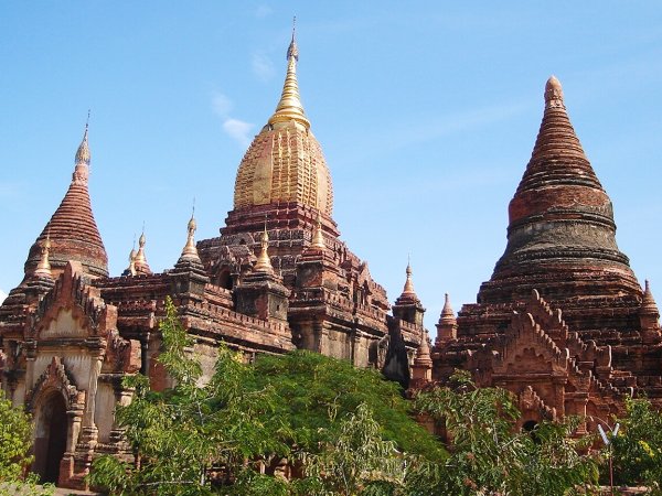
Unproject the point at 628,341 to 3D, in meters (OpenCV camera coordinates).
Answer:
(9.86, 3.09, 27.86)

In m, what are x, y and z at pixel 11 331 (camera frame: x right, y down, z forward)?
(-13.72, 3.58, 35.74)

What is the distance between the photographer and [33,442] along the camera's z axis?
1118 inches

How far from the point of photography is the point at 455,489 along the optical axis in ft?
37.2

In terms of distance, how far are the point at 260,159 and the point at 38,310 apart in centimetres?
1826

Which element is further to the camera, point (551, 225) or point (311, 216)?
point (311, 216)

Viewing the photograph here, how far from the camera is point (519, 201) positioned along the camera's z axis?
116 feet

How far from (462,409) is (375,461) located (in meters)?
2.08

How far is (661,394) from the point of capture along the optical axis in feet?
84.9

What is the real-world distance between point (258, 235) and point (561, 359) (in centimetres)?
1959

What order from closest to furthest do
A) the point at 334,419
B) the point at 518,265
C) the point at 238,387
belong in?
1. the point at 238,387
2. the point at 334,419
3. the point at 518,265

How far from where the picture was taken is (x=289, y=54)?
168 feet

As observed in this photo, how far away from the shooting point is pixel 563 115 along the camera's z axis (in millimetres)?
37164

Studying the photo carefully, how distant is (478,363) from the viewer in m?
27.9

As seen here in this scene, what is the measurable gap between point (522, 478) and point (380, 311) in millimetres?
29680

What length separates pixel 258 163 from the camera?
45142mm

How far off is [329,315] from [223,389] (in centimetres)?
2018

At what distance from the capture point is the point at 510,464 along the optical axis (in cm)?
1159

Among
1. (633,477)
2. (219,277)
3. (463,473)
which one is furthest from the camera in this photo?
(219,277)

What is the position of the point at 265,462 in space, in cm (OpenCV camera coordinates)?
(-152, 497, 1934)

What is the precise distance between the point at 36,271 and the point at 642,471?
93.8 feet

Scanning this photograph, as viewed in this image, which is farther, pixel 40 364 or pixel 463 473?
pixel 40 364

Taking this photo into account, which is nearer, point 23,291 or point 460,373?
point 460,373
